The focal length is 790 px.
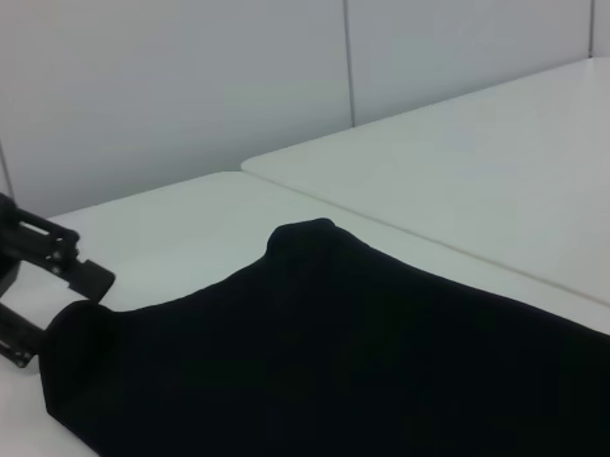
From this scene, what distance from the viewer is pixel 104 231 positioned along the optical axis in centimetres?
68.8

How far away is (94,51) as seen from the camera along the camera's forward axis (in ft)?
2.502

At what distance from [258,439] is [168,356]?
0.100m

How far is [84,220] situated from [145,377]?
31.9cm

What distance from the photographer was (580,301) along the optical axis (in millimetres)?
481

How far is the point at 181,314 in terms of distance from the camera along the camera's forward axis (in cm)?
50.3

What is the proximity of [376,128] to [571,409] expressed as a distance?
0.575 metres

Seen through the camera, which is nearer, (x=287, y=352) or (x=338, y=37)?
(x=287, y=352)

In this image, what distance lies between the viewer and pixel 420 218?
0.637 metres

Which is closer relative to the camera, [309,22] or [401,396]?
[401,396]

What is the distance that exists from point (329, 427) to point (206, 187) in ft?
1.410

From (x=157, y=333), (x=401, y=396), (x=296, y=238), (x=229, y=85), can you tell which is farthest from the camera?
(x=229, y=85)

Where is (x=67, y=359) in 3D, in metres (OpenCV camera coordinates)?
(-0.136, 0.075, 0.450)

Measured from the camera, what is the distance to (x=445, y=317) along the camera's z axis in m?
0.476

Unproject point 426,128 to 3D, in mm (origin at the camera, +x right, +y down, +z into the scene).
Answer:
(136, -112, 896)

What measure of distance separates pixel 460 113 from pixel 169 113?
34.7 centimetres

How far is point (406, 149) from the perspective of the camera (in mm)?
825

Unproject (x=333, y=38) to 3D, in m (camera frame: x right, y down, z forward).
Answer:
(0.032, -0.215, 0.900)

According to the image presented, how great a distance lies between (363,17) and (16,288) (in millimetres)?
518

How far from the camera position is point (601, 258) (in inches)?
21.08

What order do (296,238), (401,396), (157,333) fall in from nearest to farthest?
(401,396), (157,333), (296,238)

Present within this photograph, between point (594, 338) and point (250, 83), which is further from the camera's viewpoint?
point (250, 83)

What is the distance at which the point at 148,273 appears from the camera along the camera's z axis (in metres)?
0.589
